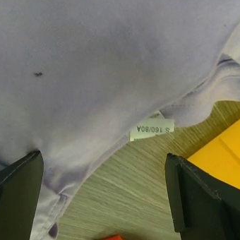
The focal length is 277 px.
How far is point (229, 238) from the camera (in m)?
0.076
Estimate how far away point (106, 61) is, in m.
0.131
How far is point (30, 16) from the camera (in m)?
0.106
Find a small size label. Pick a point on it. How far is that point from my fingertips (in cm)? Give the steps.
Where the fingertips would meet: at (104, 160), depth ≈ 14.9 cm
Small size label: at (150, 128), depth ≈ 15.6 cm
Ahead = object depth - fingertip depth = 15.6 - 14.9 = 0.7 cm
Right of the fingertips ≈ 2.5 cm
Down from the fingertips ≈ -1.7 cm
Total distance = sqrt(ahead^2 + right^2 + down^2) = sqrt(0.7^2 + 2.5^2 + (-1.7)^2) = 3.1 cm
